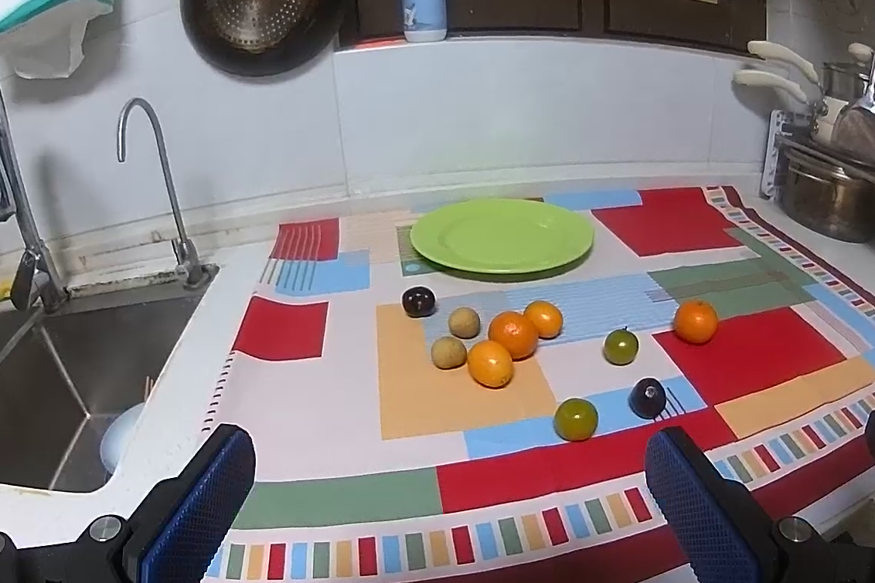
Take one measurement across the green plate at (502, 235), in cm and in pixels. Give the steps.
Physical size ≈ 21.9 cm
Edge pixels: (410, 233), (593, 243)
Size in the image = sqrt((593 - 410)^2 + (243 - 233)^2) = 183 px
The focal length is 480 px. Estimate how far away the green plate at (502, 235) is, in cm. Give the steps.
Depth = focal length * physical size / size in the image = 480 * 21.9 / 183 = 57.4 cm
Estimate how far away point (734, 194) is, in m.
0.682
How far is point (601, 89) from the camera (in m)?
0.622
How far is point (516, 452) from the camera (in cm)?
29.8
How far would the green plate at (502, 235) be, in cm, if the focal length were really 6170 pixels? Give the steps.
Depth = focal length * physical size / size in the image = 6170 * 21.9 / 183 = 738.4 cm
